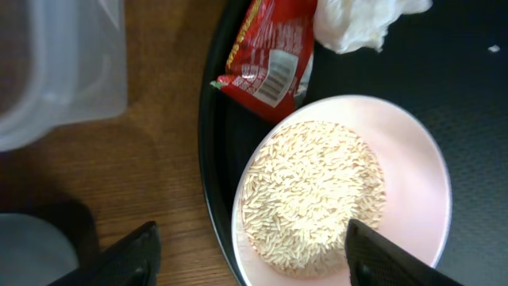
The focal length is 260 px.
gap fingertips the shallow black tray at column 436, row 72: 19 cm.
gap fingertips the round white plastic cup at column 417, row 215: 11 cm.
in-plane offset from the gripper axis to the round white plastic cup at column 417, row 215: Right 10 cm, down 3 cm.
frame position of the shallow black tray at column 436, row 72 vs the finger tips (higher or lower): Higher.
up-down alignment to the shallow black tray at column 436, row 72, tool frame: Up 4 cm.
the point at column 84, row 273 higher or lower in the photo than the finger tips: Lower.
